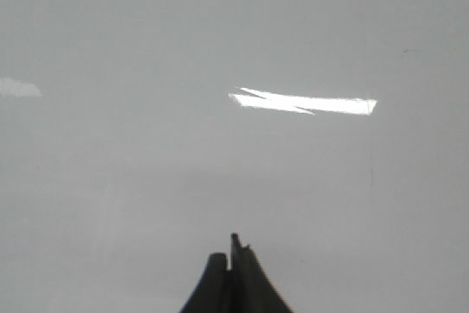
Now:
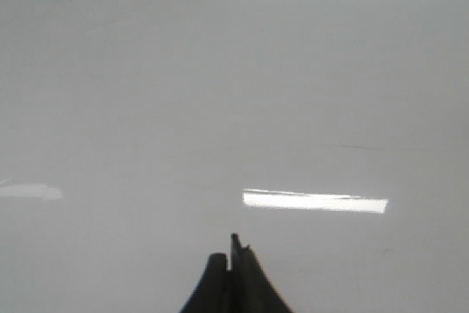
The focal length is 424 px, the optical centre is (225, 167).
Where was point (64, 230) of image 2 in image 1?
[0, 35]
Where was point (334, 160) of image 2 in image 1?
out of view
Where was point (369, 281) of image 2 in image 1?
[382, 92]
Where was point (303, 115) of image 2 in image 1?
out of view
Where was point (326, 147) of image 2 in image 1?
out of view
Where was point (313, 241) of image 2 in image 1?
[316, 44]
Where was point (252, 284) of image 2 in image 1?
on the gripper
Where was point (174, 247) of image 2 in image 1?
[142, 56]
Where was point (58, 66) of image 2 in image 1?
out of view
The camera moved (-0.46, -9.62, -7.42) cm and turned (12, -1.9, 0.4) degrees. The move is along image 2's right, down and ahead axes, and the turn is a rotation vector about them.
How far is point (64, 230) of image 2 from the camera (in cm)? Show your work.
Match in image 1: (0, 35)
Lens distortion: small
Without the rotation = (0, 35) rotated by (-12, 1.9, -0.4) degrees = (26, 130)
Parallax in y = 130 − 230 = -100 px
Pixels from centre = 130 − 167 = -37 px
Depth = (focal length × move down − pixels from centre × move ahead) ÷ parallax = (424 × (-9.62) − (-37) × (-7.42)) ÷ (-100) = (-4078.88 − 274.54) ÷ (-100) = -4353.42 ÷ (-100) = 43.5 cm
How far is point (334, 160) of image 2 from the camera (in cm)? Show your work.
Match in image 1: out of view, so can't triangulate
Depth by eye ≈ 41.5 cm
